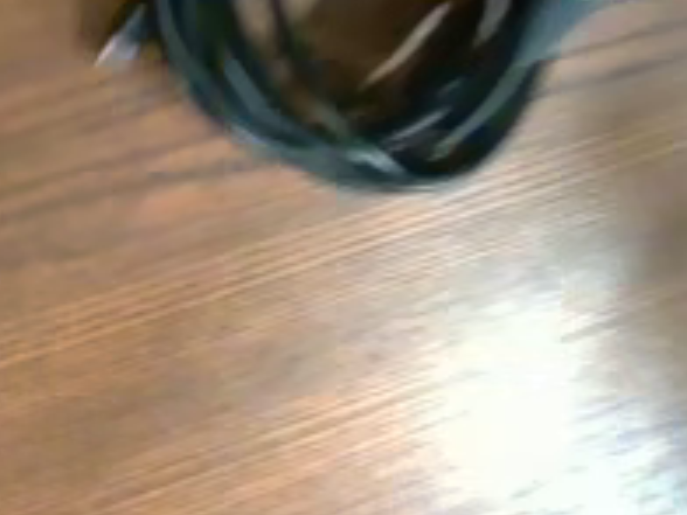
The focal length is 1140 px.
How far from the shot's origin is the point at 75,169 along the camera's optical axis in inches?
9.85

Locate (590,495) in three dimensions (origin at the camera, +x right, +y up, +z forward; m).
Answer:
(0.070, -0.067, 0.332)

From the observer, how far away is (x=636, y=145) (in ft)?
0.98

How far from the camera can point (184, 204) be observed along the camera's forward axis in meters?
0.26

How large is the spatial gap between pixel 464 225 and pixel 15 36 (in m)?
0.12

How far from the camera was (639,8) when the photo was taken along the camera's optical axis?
28.5cm

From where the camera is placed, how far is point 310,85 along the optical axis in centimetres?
25.4

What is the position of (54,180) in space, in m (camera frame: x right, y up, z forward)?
(-0.063, 0.017, 0.249)

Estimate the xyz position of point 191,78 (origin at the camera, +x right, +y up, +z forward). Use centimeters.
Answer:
(-3.2, 3.8, 23.8)

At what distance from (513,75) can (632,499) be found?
14.6cm

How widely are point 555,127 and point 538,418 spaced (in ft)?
0.27

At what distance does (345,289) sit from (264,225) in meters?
0.03

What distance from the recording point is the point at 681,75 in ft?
0.97

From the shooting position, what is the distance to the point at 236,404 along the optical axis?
28.3 centimetres

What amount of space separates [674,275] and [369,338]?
90 millimetres

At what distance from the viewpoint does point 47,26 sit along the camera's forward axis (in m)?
0.24

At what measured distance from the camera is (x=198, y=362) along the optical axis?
27.6 centimetres

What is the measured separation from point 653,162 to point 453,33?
0.233 feet
